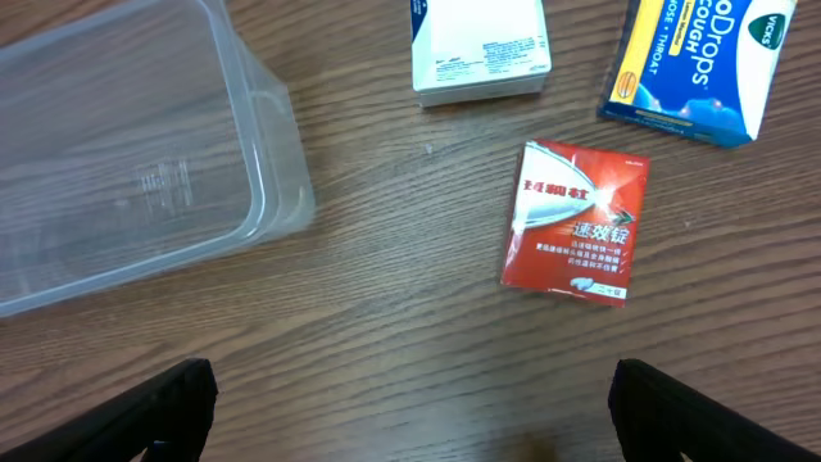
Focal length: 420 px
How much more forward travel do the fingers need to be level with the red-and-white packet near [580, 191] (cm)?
15.7

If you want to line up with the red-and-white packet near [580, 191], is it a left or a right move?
right

